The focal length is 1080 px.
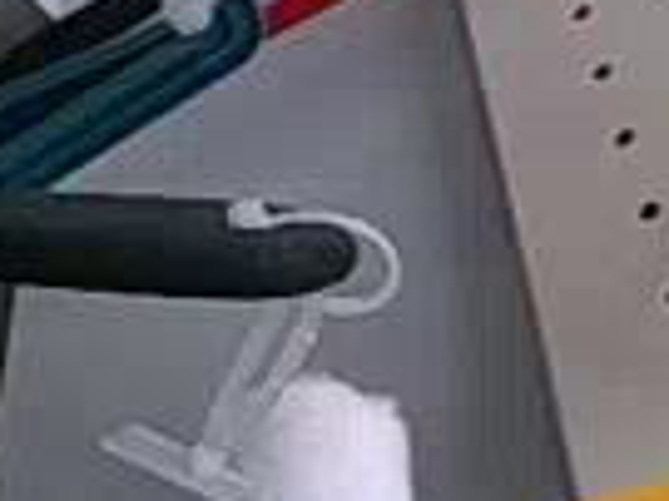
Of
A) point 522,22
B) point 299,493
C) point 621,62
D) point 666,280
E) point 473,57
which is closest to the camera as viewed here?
point 299,493

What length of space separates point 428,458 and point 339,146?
149 mm

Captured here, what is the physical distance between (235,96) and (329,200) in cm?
9.8

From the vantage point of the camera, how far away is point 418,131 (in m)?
0.416

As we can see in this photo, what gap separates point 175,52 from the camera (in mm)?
208

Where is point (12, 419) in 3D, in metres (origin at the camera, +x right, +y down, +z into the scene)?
(-0.140, 0.073, 0.465)

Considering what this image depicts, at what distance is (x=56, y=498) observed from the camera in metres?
0.425

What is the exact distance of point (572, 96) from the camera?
0.342 metres

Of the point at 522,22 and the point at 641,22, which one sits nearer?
the point at 641,22

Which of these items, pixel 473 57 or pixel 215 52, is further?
pixel 473 57

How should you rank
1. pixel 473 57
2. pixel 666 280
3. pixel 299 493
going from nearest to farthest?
pixel 299 493 → pixel 666 280 → pixel 473 57

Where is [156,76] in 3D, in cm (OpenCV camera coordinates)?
(-3.5, -3.4, 21.0)

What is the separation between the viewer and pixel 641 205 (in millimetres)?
308

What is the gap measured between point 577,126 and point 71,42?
33.8 cm

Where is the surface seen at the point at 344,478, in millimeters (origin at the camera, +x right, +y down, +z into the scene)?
(2, 44, 208)

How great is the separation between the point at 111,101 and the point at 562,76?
18.2 cm

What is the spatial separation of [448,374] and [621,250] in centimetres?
7.6

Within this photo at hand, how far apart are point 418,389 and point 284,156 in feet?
0.458

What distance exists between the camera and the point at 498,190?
37.8 centimetres

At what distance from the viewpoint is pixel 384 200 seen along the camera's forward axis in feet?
1.335

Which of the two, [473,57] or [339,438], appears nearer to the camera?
[339,438]

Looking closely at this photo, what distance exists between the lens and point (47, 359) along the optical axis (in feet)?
1.556

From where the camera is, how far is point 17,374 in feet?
1.577
